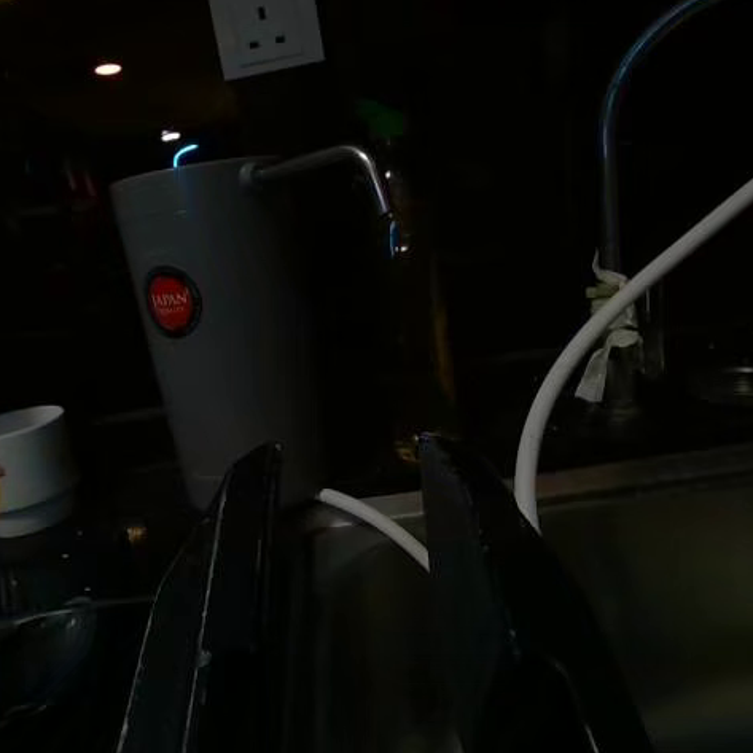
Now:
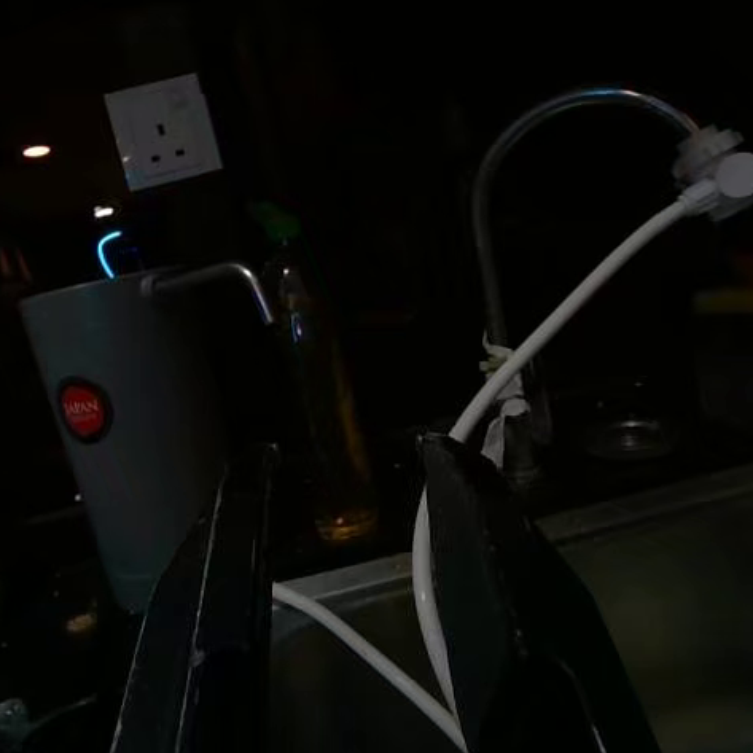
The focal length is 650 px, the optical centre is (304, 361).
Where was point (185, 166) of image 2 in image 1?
[285, 55]
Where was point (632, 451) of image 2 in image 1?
[746, 397]
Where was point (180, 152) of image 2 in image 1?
[281, 39]
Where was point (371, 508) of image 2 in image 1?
[455, 433]
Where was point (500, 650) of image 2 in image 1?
on the gripper
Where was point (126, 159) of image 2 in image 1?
[223, 45]
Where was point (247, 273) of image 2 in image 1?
[362, 155]
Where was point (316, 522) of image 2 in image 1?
[395, 443]
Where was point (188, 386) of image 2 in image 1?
[280, 286]
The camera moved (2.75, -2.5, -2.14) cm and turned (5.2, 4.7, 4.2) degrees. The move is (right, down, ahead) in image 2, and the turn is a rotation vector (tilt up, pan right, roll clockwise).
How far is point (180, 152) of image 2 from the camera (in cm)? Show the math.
In image 1: (281, 39)
Lens distortion: small
Without the rotation = (281, 39) rotated by (-5.2, -4.7, -4.2) degrees = (209, 112)
Parallax in y = 112 − 152 = -40 px
Pixels from centre = 112 − 361 = -249 px
Depth = (focal length × move down − pixels from centre × move ahead) ÷ parallax = (650 × (-2.5) − (-249) × (-2.14)) ÷ (-40) = (-1625 − 532.86) ÷ (-40) = -2157.86 ÷ (-40) = 53.9 cm
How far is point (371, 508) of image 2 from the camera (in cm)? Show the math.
In image 1: (455, 433)
Lens distortion: small
Without the rotation = (455, 433) rotated by (-5.2, -4.7, -4.2) degrees = (408, 482)
Parallax in x = 408 − 371 = 37 px
Pixels from centre = 408 − 304 = 104 px
Depth = (focal length × move right − pixels from centre × move ahead) ÷ parallax = (650 × 2.75 − 104 × (-2.14)) ÷ 37 = (1787.5 − (-222.56)) ÷ 37 = 2010.06 ÷ 37 = 54.3 cm
